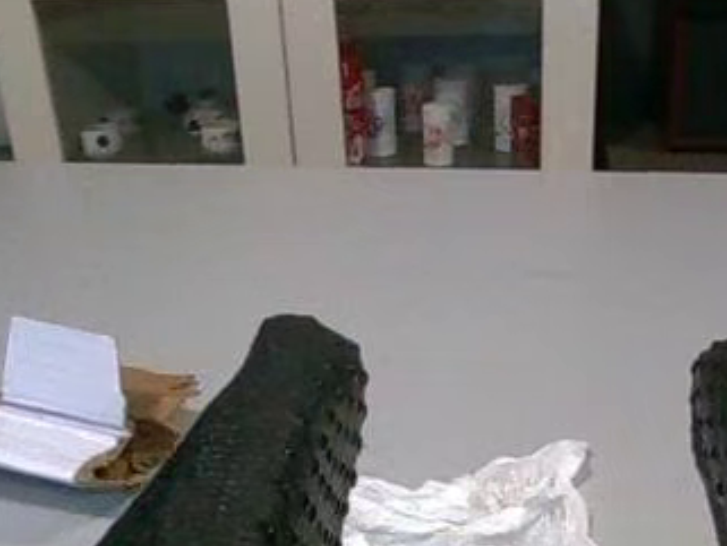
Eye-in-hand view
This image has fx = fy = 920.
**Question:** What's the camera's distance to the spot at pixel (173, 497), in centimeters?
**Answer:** 6.9

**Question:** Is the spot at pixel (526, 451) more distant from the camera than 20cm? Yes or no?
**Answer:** Yes

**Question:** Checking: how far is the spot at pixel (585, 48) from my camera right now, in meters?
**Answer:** 0.995

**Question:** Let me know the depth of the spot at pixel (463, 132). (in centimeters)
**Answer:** 112.5

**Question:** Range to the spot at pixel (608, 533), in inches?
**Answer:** 10.4

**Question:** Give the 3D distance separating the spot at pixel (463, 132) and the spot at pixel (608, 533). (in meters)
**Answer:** 0.897

